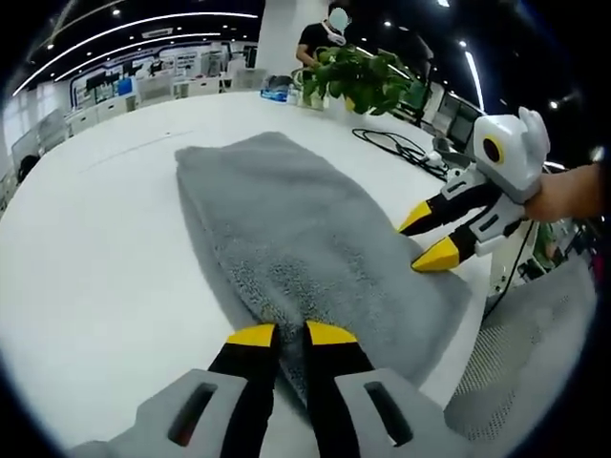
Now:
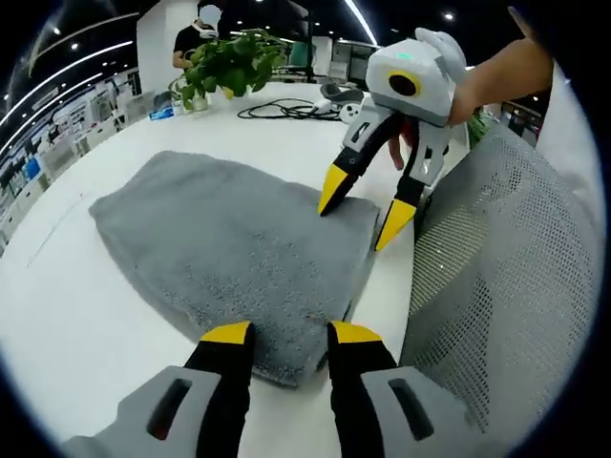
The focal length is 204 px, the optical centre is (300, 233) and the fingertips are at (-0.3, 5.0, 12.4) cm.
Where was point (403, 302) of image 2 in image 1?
[454, 381]
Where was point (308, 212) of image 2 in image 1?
[404, 259]
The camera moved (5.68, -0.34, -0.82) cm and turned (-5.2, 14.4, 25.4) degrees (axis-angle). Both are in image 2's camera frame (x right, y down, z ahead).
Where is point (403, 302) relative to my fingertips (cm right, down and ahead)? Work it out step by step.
In image 1: (454, 381)
Lens distortion: too large to triangulate
Estimated depth ≈ 14.9 cm
Right of the camera ≈ 8.7 cm
Down from the camera ≈ 5.9 cm
From the fingertips = (right, down, depth) − fingertips = (8.7, 5.9, 14.9) − (-0.3, 5.0, 12.4) = (9.0, 0.9, 2.5) cm
Between the fingers? no
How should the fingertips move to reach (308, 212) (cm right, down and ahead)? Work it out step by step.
In image 1: (404, 259)
Lens distortion: too large to triangulate
Estimated depth ≈ 19.4 cm
Right of the camera = (x − centre x) × depth ÷ focal length = (308 − 300) × 19.4 ÷ 204 = 0.8 cm
Down from the camera = (y − centre y) × depth ÷ focal length = (212 − 233) × 19.4 ÷ 204 = -2.0 cm
From the fingertips = (right, down, depth) − fingertips = (0.8, -2.0, 19.4) − (-0.3, 5.0, 12.4) = (1.1, -7.0, 7.0) cm
Between the fingers? no
